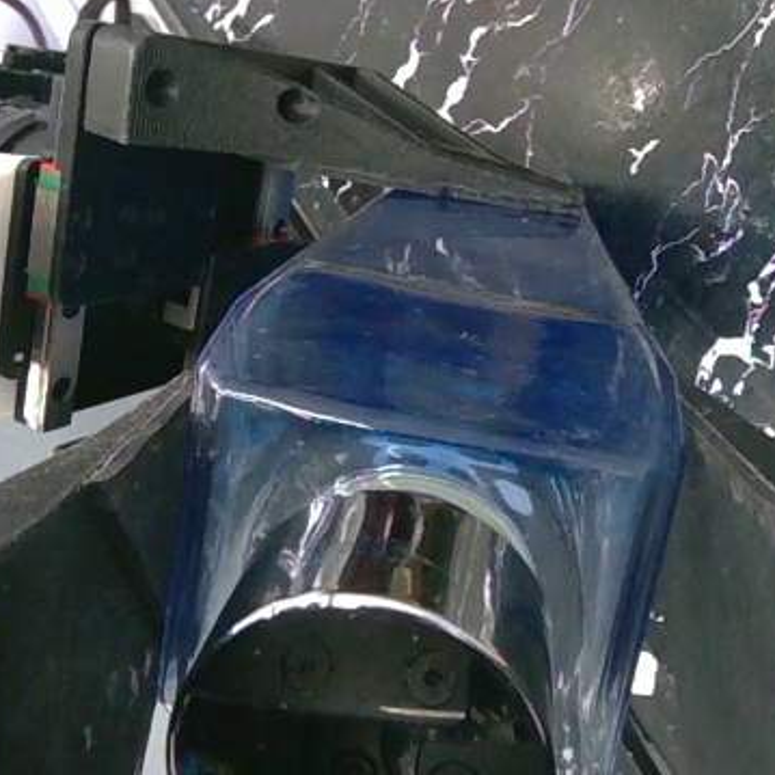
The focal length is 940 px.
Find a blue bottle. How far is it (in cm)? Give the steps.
Pixel: (439, 450)
Edges: (189, 470), (667, 526)
Apparent span = sqrt((667 - 189)^2 + (526 - 470)^2) = 481 px
Real span ≈ 5.5 cm
Distance from the camera = focal length * real span / apparent span = 940 * 5.5 / 481 = 10.7 cm
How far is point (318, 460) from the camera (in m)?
0.102
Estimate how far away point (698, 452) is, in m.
0.109
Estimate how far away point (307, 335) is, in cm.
11.7
